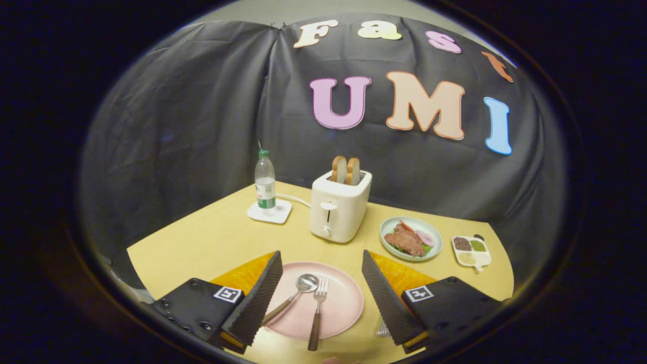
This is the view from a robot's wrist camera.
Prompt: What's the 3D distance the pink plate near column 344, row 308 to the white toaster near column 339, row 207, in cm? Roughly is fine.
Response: 25 cm.

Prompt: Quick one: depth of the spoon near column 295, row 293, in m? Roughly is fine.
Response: 0.25 m.

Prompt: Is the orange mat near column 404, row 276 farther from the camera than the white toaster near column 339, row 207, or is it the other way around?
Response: The white toaster.

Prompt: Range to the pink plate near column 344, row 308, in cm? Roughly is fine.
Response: 22 cm.

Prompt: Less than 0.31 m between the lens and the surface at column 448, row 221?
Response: No.

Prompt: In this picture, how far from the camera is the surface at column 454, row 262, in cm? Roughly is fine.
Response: 31 cm.

